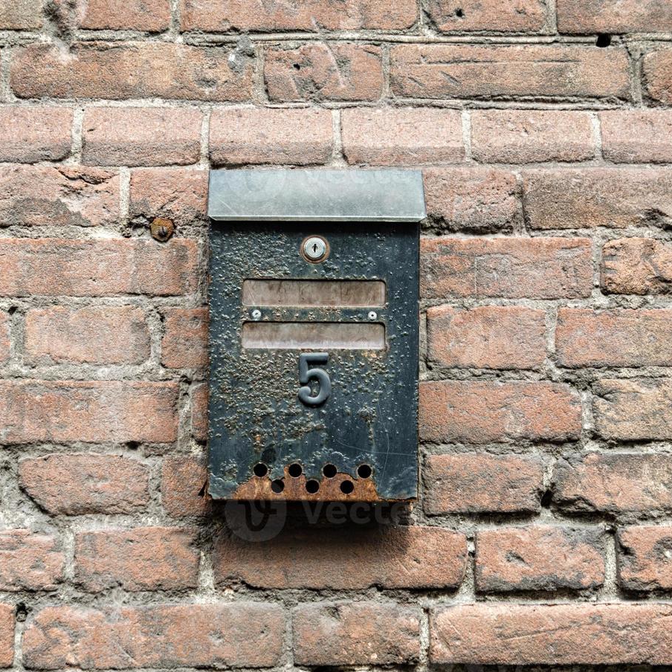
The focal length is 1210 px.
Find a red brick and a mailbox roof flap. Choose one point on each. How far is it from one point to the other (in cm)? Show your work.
Red brick: pixel (154, 637), depth ≈ 102.3 cm
Mailbox roof flap: pixel (317, 194), depth ≈ 99.6 cm
Offset across the image ≈ 39.4 cm
Depth offset = 102.3 - 99.6 = 2.7 cm
Total distance = √(offset across the image² + depth offset²) = √(39.4² + 2.7²) = 39.5 cm
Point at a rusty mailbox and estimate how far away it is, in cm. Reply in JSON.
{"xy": [313, 334], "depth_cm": 98.3}
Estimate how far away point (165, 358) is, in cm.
104.1
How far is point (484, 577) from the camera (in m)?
1.032
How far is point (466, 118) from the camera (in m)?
1.066
